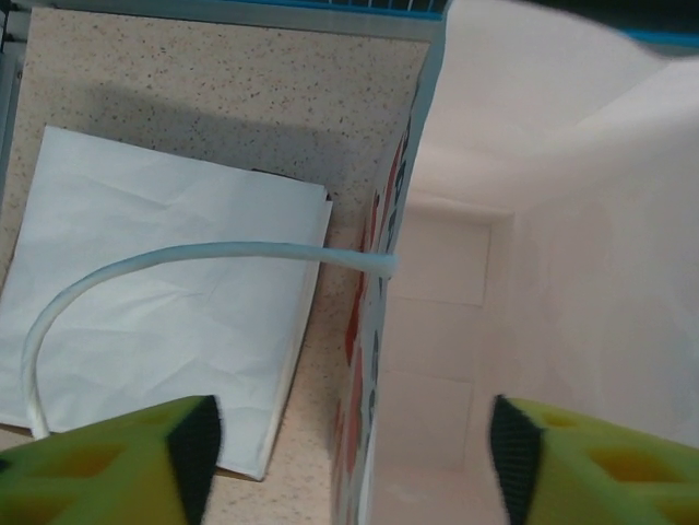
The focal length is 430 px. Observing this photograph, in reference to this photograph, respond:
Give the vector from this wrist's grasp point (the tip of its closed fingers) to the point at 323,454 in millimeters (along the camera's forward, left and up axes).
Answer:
(252, 22, -122)

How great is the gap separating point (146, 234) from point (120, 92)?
0.520 ft

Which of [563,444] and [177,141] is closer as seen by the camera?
[563,444]

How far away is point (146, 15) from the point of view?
381 millimetres

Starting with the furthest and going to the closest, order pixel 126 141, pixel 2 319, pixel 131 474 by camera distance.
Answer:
pixel 126 141
pixel 2 319
pixel 131 474

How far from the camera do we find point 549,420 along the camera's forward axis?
0.08 m

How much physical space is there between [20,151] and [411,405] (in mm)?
398

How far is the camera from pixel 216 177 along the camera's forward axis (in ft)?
0.99

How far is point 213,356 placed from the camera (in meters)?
0.29

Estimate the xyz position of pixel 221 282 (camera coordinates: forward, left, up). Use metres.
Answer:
(0.295, 0.089, -0.014)

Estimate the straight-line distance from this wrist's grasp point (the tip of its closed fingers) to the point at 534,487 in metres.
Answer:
0.04

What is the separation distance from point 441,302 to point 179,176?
0.23m

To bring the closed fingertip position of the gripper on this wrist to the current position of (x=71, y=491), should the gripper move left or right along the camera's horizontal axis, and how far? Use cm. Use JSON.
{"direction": "left", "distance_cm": 3.9}

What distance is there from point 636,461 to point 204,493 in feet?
0.26

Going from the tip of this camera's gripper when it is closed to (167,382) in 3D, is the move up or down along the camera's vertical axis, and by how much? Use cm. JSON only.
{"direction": "down", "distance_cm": 4.8}

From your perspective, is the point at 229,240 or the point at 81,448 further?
the point at 229,240

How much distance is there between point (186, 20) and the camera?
38.1 centimetres

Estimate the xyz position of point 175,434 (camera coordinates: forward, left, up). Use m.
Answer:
(0.072, 0.030, -0.029)

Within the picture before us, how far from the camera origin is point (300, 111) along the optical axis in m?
0.37

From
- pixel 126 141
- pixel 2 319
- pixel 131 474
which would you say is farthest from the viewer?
pixel 126 141

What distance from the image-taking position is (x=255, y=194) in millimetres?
301

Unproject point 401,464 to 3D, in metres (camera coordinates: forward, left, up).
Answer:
(0.346, -0.042, -0.165)

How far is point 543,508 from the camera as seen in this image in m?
0.07

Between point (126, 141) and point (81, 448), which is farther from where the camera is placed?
point (126, 141)

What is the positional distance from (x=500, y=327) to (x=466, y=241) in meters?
0.08

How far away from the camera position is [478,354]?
357mm

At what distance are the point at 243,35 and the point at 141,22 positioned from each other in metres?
0.09
